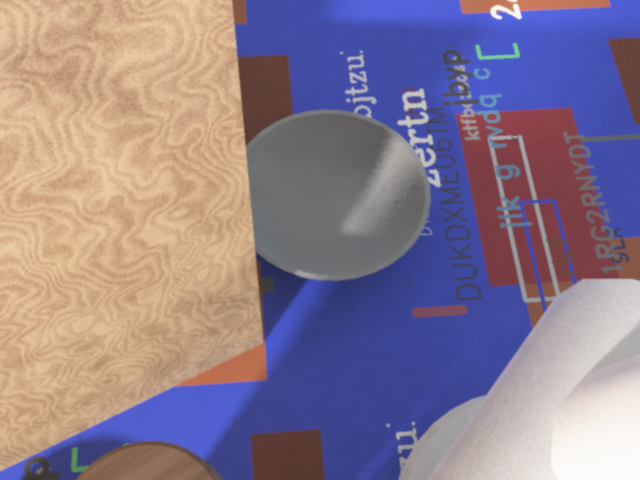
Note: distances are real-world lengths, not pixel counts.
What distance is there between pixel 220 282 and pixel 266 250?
95 mm

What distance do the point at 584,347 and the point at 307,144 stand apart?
0.27 m

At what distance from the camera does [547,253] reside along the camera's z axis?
50.6 cm

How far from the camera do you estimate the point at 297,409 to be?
17.95 inches

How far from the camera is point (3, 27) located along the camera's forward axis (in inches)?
8.29

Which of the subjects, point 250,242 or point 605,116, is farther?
point 605,116

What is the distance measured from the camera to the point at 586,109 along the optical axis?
1.834 ft

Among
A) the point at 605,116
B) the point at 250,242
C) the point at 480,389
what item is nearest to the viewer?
the point at 250,242

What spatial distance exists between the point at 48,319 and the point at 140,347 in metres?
0.07

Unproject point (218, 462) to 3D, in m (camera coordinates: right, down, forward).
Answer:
(-0.053, 0.117, 0.441)

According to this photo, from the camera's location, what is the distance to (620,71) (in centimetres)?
57.6

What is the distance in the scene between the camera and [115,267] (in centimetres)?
33.0

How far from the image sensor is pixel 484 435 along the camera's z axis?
29.6 centimetres

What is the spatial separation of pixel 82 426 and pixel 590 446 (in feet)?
0.93

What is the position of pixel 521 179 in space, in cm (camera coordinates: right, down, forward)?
(12.7, -3.8, 53.1)

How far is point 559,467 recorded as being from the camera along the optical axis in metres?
0.27

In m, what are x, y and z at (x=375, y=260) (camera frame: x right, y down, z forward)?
(0.032, 0.012, 0.483)

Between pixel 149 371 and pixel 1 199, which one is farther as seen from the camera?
pixel 149 371

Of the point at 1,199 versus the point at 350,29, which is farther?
the point at 350,29

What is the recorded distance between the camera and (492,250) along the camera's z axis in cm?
50.6

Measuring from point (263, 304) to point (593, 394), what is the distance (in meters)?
0.25

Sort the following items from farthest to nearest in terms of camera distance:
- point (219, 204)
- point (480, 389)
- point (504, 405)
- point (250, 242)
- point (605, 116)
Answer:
1. point (605, 116)
2. point (480, 389)
3. point (250, 242)
4. point (219, 204)
5. point (504, 405)
